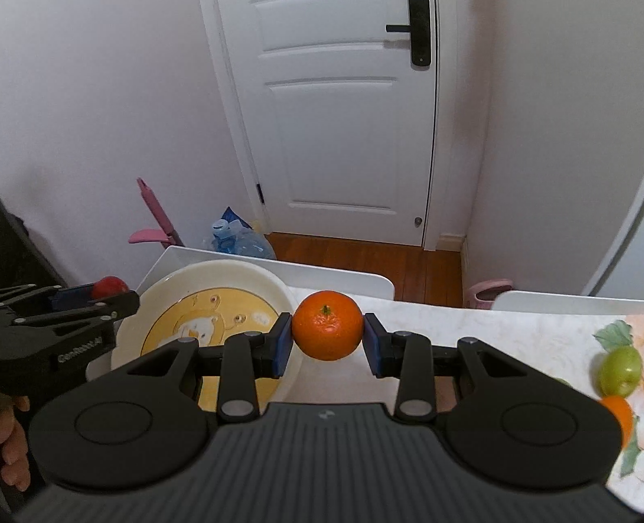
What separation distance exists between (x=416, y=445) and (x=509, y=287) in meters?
0.666

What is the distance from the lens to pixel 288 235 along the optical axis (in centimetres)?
155.0

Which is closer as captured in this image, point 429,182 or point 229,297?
point 229,297

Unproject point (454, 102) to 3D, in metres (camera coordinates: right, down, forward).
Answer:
(0.449, -0.535, 0.856)

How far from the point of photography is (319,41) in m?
0.828

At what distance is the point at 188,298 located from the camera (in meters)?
0.323

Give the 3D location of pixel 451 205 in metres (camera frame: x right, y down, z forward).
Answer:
(0.540, -0.231, 1.170)

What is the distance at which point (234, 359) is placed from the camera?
8.1 cm

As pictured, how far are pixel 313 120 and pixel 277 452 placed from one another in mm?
1164

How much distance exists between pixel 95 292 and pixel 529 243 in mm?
707

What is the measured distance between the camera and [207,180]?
3.592ft

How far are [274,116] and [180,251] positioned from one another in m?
0.928

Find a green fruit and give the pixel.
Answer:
(621, 370)

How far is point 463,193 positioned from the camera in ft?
3.643

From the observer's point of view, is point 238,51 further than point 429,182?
No

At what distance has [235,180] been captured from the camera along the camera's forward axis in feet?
4.184

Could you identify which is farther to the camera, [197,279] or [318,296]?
[197,279]

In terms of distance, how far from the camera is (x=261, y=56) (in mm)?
910
